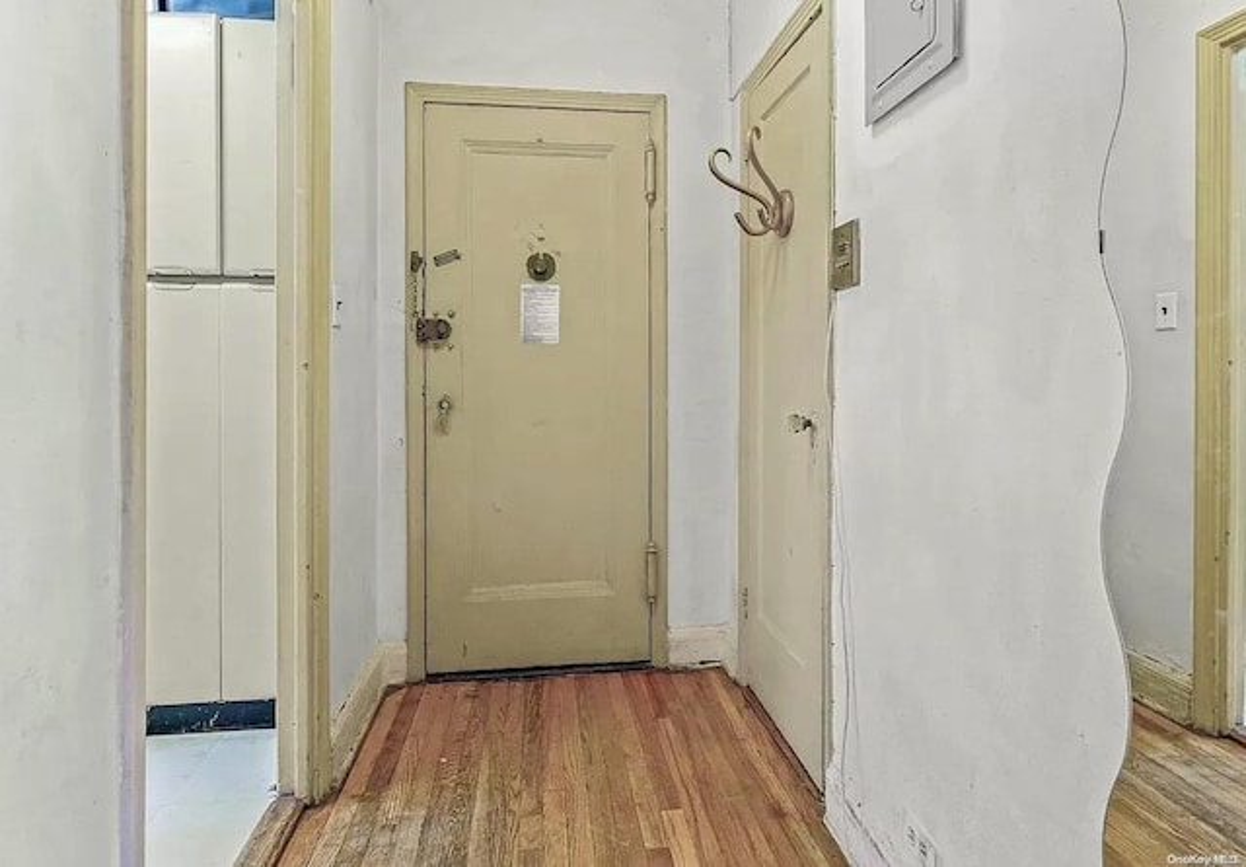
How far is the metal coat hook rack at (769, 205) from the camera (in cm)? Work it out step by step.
Endpoints: (744, 139), (790, 232)
Actual size ≈ 27.7 cm
Apparent size = √((790 - 744)² + (232 - 139)²) = 104 px
Focal length ≈ 800 px
Depth = focal length × actual size / apparent size = 800 × 27.7 / 104 = 213.1 cm
